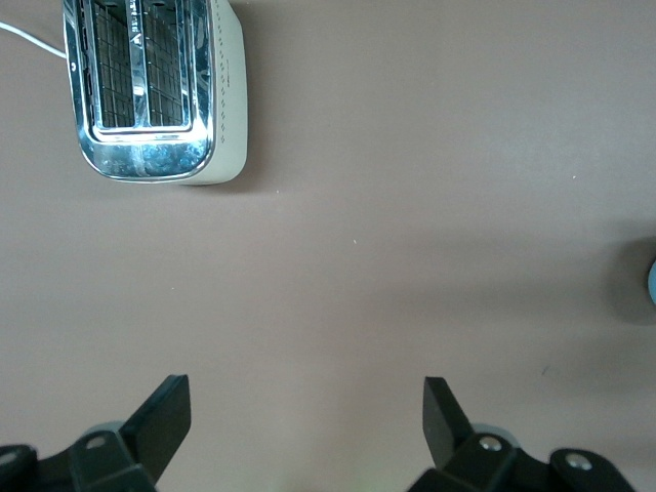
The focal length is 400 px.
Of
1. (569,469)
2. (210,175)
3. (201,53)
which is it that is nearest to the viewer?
(569,469)

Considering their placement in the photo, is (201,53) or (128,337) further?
(128,337)

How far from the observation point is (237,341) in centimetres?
63.7

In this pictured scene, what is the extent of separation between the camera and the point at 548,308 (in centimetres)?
62.0

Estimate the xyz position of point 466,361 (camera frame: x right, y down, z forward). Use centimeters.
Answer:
(21.7, 17.8, 63.4)

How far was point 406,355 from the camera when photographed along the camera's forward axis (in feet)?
2.082

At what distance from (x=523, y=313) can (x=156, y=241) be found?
0.585m

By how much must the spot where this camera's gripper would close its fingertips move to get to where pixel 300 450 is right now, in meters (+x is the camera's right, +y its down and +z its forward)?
(-0.040, 0.272, 0.497)

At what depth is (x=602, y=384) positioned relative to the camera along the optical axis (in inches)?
25.02

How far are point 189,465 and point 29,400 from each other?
0.287m

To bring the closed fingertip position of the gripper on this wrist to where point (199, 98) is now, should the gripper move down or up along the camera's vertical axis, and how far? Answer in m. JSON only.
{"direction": "up", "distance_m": 0.222}

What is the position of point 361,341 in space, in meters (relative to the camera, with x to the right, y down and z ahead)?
(0.048, 0.146, 0.633)

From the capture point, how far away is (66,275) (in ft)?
2.056

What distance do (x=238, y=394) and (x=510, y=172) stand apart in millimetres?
552

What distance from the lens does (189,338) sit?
63.8 cm

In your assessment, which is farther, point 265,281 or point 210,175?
point 265,281

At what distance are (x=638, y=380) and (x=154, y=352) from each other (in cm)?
78.2

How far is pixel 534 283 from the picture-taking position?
61.5 cm

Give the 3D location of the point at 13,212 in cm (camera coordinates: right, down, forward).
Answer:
(-49.5, -5.9, 61.4)

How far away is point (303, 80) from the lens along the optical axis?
1.900 feet

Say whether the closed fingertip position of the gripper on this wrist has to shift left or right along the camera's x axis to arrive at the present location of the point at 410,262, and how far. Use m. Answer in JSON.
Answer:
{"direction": "right", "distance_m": 0.133}

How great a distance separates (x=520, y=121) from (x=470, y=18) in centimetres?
16.3

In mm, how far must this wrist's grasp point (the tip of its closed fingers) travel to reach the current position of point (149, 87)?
403

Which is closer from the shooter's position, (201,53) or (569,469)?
(569,469)

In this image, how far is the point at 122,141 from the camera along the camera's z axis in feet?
1.386

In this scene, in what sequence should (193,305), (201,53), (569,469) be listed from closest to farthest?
(569,469) → (201,53) → (193,305)

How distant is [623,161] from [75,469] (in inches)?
28.49
